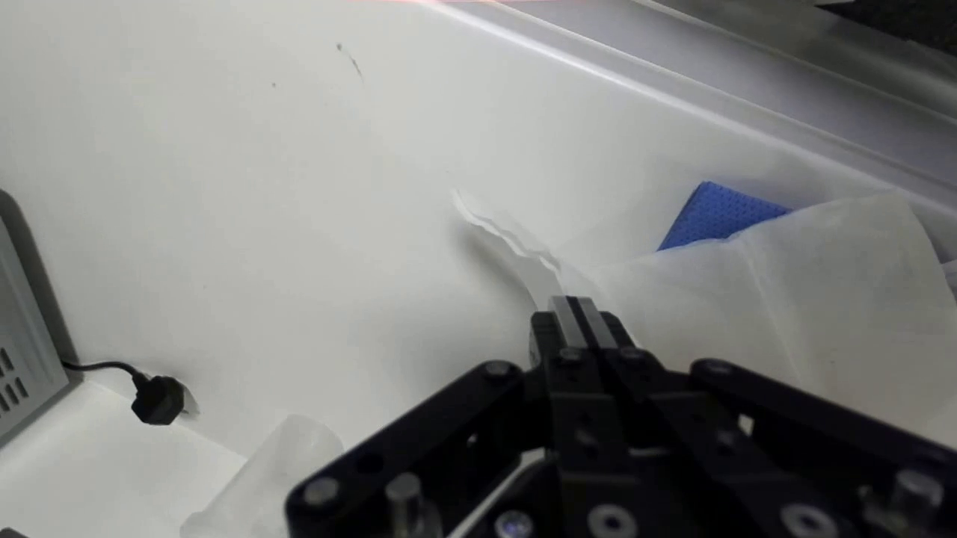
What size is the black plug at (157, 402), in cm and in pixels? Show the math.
Actual span ≈ 5.0 cm
Opposite edges: (157, 425), (159, 376)
Span in pixels = √((159 - 157)² + (425 - 376)²) = 49 px
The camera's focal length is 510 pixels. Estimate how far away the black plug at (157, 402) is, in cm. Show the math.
Depth = focal length × actual span / span in pixels = 510 × 5.0 / 49 = 52.0 cm
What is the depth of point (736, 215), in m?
0.253
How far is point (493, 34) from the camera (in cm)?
25.1
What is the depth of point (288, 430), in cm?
52.8
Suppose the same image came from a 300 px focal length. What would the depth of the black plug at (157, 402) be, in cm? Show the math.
Depth = focal length × actual span / span in pixels = 300 × 5.0 / 49 = 30.6 cm
